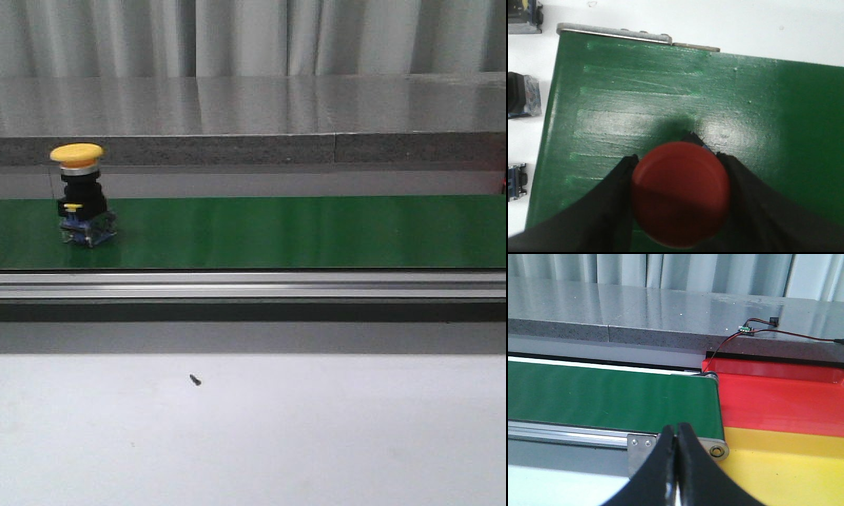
Question: Distance, please: fingertips to the belt located at (613, 398).
A: 41.1 centimetres B: 25.0 centimetres C: 67.6 centimetres
Answer: B

Question: is the gripper right of the flat red tray located at (781, 396)
A: Yes B: No
Answer: B

Question: Estimate how much forward motion is left before the fingertips come level with the flat yellow tray located at (781, 464).
A: 18.8 centimetres B: 9.2 centimetres
Answer: A

Question: Which horizontal and vertical shift centers the end effector on the flat yellow tray located at (781, 464)?
A: 13.9 centimetres left; 16.6 centimetres up B: 13.9 centimetres left; 16.6 centimetres down C: 13.9 centimetres right; 16.6 centimetres down D: 13.9 centimetres right; 16.6 centimetres up
Answer: C

Question: Does the TCP fall short of the flat red tray located at (781, 396) after 50 centimetres along its heading?
A: Yes B: No
Answer: B

